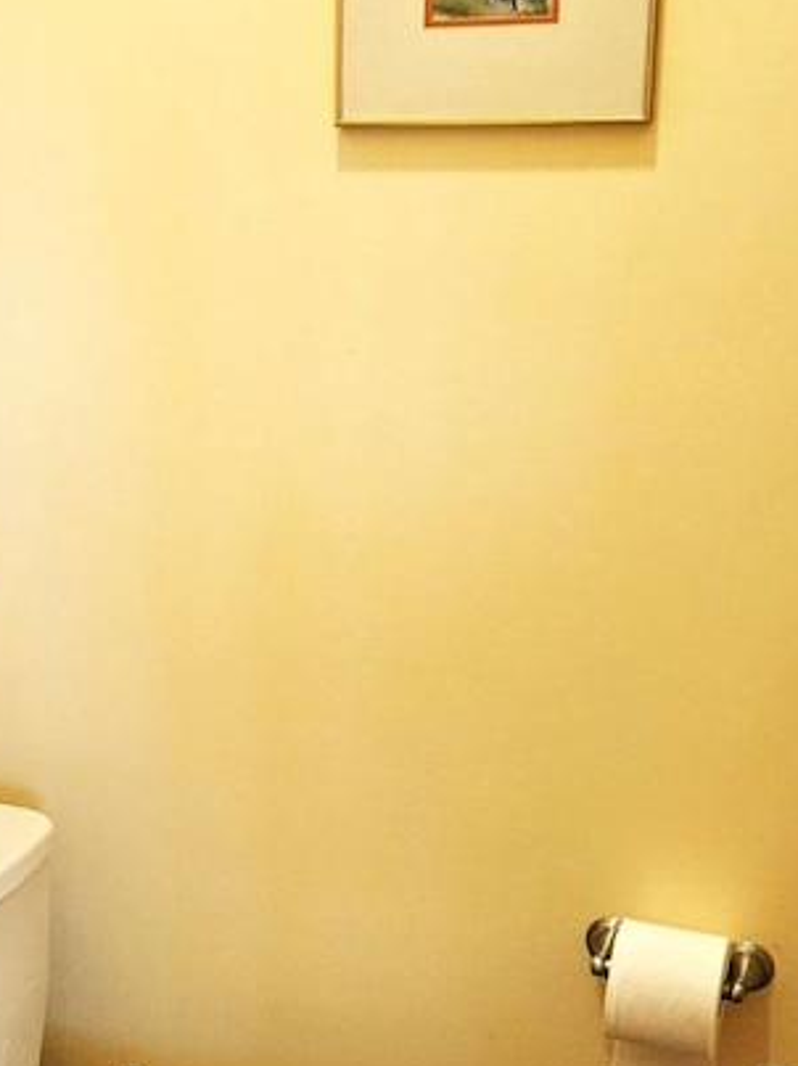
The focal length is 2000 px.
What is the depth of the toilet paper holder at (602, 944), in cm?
210.4
